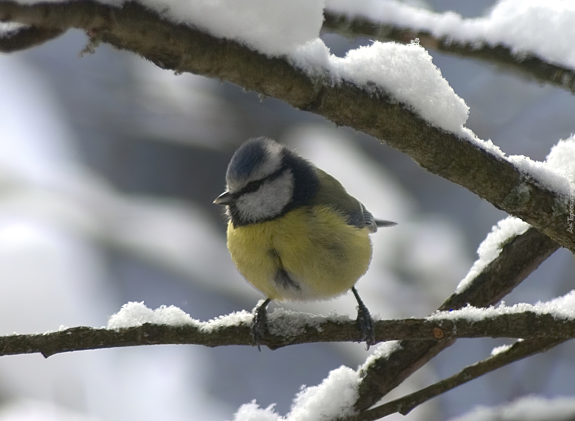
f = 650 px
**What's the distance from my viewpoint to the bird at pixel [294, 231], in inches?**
Close to 8.9 inches.

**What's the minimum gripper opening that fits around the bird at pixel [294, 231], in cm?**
Close to 4.8 centimeters.

